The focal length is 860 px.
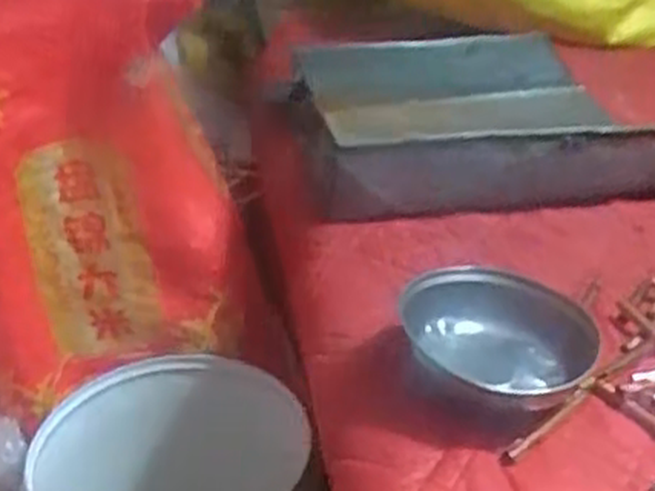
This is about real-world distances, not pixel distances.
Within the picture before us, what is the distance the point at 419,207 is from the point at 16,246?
0.42 metres

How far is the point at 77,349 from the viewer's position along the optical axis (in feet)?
3.15

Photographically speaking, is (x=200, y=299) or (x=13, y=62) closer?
(x=13, y=62)

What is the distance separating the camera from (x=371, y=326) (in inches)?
26.52

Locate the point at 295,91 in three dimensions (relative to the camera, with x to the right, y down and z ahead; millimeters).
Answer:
(-42, -203, 1128)

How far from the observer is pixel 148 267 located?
3.013ft

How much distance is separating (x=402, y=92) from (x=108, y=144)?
405 mm

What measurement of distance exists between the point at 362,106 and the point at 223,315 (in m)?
0.30

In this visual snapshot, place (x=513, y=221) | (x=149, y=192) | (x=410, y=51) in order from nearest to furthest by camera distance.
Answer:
(x=513, y=221), (x=149, y=192), (x=410, y=51)

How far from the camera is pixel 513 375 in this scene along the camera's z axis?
2.057ft

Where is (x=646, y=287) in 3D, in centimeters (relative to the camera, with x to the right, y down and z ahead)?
(26.4, 3.5, 69.9)

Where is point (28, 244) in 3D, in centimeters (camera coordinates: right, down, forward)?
(-30.6, -0.1, 89.0)

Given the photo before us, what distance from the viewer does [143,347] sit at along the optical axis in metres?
0.95

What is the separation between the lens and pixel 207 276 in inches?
37.23

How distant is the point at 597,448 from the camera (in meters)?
0.55

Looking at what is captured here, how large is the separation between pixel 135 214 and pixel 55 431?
23.4 cm

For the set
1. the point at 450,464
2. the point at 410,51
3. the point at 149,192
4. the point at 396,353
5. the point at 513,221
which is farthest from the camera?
the point at 410,51

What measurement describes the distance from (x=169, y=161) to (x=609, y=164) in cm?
49.1

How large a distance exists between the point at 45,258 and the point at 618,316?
0.58 m

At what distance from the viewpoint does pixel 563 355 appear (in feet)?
2.08

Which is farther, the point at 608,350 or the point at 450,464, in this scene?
the point at 608,350

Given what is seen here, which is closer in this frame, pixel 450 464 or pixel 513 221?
pixel 450 464

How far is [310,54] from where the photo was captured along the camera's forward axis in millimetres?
1127
